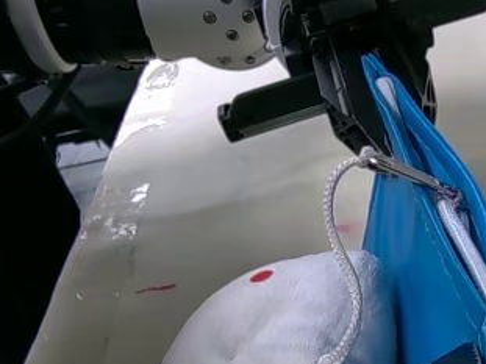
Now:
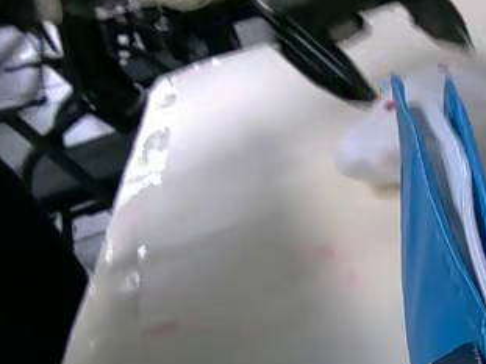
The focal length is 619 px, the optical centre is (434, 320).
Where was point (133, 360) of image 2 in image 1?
[124, 319]
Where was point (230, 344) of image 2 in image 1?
hidden
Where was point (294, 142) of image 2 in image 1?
hidden
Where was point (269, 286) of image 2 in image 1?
[279, 257]
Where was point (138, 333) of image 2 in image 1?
[131, 290]
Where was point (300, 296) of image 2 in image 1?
hidden
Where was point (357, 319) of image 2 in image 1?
hidden
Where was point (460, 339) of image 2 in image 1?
on the gripper
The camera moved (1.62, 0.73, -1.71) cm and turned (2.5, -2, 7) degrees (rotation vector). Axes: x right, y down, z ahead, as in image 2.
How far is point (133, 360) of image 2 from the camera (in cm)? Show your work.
Same point in image 1: (124, 319)
Lens distortion: small
Corrected for the turn = (124, 319) rotated by (-2.5, 2, -7) degrees = (154, 382)
Parallax in y = 382 − 360 = 22 px
Pixels from centre = 382 − 320 = 62 px
Depth = (focal length × move down − pixels from centre × move ahead) ÷ parallax = (619 × 0.73 − 62 × (-1.71)) ÷ 22 = (451.87 − (-106.02)) ÷ 22 = 557.89 ÷ 22 = 25.4 cm
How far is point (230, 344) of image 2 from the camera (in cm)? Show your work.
Same point in image 1: hidden, so can't triangulate
Estimated depth ≈ 24.5 cm
